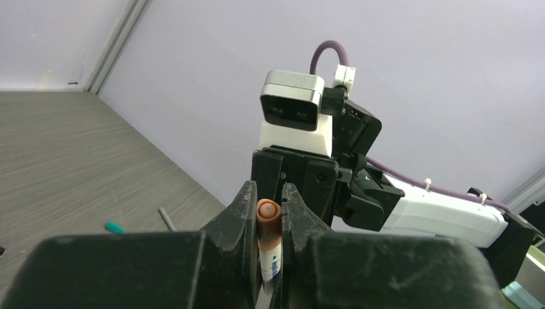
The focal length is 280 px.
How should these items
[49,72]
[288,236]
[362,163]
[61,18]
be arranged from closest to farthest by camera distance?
[288,236]
[362,163]
[61,18]
[49,72]

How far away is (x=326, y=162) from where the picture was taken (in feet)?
0.67

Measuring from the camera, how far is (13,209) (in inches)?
15.46

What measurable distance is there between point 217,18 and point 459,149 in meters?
0.66

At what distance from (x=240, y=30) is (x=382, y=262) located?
729 mm

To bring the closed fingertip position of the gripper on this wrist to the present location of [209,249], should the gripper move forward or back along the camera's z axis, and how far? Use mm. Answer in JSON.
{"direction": "back", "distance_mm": 116}

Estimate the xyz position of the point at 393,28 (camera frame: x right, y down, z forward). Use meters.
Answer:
(0.270, -0.285, 0.613)

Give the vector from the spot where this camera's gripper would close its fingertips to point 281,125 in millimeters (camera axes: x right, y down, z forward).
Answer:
(10, -42, 67)

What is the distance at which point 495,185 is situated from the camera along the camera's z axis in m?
0.64

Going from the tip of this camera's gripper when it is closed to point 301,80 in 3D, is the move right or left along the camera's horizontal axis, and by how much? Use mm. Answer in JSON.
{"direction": "right", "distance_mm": 23}

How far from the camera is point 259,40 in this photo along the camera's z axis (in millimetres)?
676

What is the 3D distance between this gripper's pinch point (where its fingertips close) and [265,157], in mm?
56

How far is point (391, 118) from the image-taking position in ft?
2.14

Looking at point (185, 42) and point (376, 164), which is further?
point (185, 42)

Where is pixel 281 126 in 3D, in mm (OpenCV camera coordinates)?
(7, -23, 218)

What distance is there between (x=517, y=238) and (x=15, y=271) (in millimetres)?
638

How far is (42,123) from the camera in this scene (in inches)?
21.76

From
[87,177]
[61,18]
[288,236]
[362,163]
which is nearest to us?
[288,236]

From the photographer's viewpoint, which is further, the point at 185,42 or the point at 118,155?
the point at 185,42

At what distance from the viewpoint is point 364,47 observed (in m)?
0.63

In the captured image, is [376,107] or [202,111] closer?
[376,107]

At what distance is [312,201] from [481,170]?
24.98 inches

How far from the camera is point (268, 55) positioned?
2.230 feet

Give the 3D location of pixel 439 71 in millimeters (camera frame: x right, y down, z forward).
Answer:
(372, -189, 613)

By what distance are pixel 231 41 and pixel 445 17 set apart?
48.4cm

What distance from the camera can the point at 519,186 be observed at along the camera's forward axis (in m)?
0.63

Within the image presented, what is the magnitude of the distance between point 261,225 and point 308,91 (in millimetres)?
122
